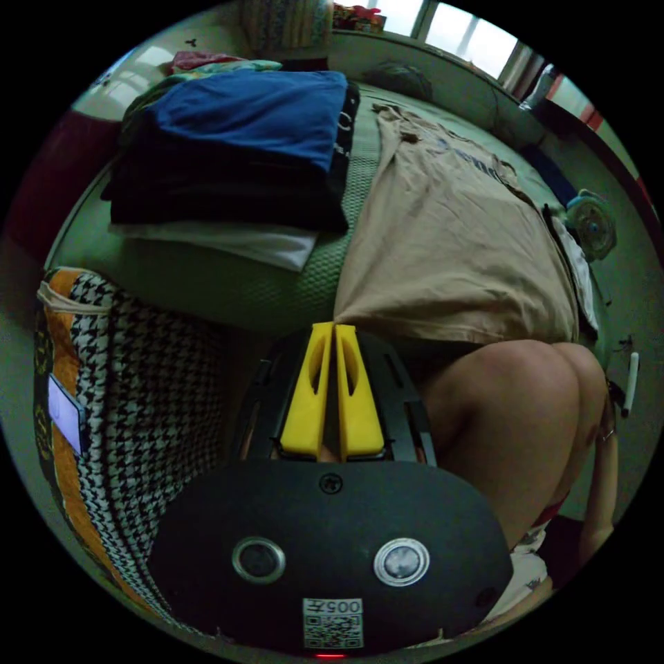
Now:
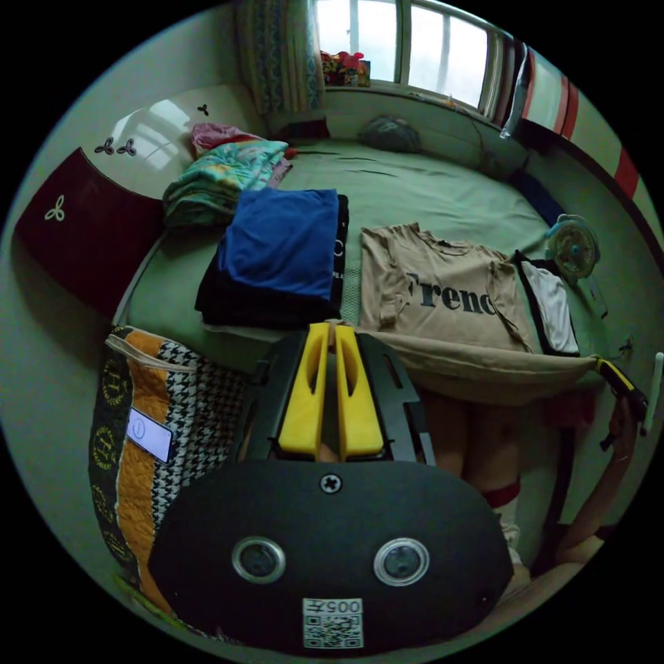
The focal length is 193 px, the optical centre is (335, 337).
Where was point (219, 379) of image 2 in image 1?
[146, 326]
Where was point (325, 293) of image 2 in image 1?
[320, 159]
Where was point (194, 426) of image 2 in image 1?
[111, 399]
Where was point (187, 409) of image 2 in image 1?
[96, 373]
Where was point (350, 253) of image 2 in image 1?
[360, 143]
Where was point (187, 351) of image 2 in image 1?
[101, 282]
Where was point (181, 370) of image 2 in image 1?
[90, 312]
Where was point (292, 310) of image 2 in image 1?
[255, 179]
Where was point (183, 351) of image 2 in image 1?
[96, 283]
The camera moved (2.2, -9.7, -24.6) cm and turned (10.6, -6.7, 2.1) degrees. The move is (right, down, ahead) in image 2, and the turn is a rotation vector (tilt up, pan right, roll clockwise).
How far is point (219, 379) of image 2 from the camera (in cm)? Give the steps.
Match in image 1: (146, 326)
Lens distortion: too large to triangulate
Depth by eye: about 59.7 cm
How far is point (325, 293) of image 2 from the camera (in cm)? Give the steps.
Match in image 1: (320, 159)
Lens distortion: too large to triangulate
Depth by eye: about 49.8 cm
